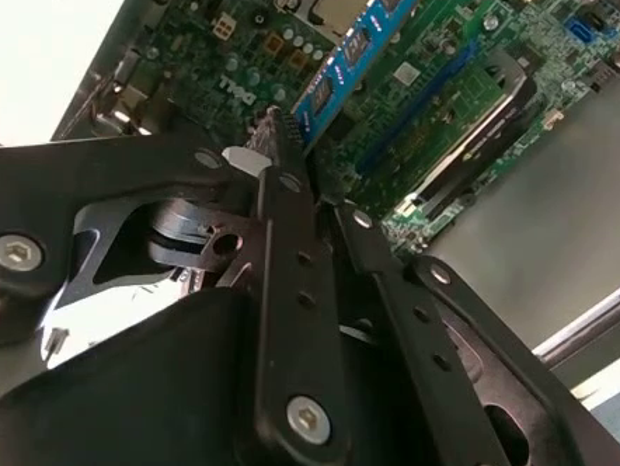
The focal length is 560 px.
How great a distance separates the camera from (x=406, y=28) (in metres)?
0.331

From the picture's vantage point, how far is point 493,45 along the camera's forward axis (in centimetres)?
33.9

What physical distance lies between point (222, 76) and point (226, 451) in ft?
1.008

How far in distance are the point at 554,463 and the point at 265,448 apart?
0.055m

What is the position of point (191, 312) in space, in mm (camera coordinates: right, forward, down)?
(-18, 83, 12)

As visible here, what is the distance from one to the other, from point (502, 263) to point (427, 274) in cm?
25.4

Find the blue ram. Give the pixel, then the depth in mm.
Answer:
(375, 30), 146 mm

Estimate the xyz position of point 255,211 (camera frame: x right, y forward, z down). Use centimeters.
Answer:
(-1.1, 11.3, -0.4)

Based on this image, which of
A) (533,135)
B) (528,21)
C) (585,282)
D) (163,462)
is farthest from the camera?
(533,135)

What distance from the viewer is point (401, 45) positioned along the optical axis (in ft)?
1.107

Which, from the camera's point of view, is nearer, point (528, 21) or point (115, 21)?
point (115, 21)

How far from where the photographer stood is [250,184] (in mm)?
126

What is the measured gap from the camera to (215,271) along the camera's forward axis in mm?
116

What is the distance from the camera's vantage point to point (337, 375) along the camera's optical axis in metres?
0.078

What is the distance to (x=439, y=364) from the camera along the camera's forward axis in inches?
3.67

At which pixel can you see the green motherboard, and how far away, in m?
(227, 10), 0.320 m

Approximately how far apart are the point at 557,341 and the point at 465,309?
17.8 centimetres

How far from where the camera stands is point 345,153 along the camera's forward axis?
1.250 feet

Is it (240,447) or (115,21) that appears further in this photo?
(115,21)
